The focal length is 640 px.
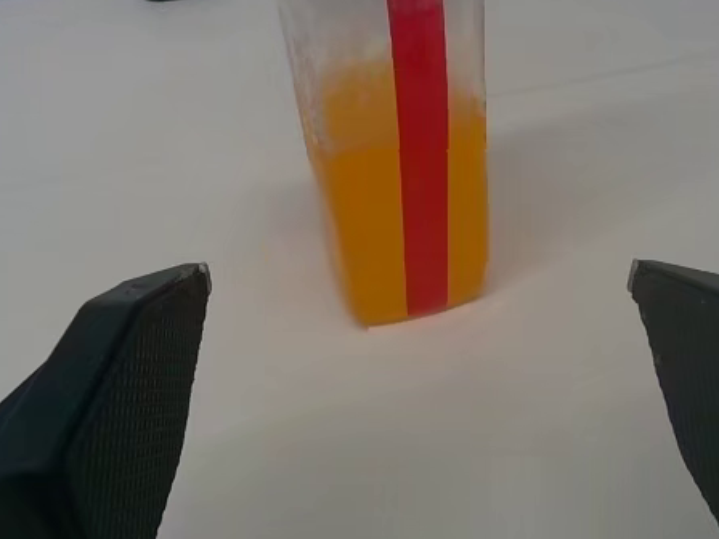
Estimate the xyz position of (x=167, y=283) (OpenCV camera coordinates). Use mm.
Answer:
(-26, 2, 89)

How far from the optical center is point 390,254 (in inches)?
6.64

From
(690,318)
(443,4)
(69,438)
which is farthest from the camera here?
(443,4)

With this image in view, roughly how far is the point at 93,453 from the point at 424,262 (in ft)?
0.386

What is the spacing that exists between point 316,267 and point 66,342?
12.5 cm

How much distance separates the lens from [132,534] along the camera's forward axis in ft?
0.238

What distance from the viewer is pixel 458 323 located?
168 millimetres

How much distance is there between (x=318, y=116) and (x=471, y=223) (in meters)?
0.050

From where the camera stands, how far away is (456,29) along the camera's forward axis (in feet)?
0.464

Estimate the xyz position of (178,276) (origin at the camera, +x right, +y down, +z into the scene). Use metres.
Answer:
(-0.026, 0.001, 0.093)

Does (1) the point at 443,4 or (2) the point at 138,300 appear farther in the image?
(1) the point at 443,4

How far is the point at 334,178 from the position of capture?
0.158m

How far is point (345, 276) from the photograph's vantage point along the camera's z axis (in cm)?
17.3

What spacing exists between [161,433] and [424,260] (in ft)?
0.333

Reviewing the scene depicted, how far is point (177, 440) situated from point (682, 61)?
0.923 feet

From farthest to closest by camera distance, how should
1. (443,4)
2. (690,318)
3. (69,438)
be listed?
(443,4), (690,318), (69,438)

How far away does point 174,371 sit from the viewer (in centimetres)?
8.8

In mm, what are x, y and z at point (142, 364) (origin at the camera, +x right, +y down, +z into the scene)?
(-26, 11, 76)

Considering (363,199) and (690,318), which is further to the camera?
(363,199)

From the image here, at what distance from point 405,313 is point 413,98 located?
2.38 inches

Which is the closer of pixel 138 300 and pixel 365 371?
pixel 138 300

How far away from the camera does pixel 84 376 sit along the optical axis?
66mm

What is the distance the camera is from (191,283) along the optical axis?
96 millimetres
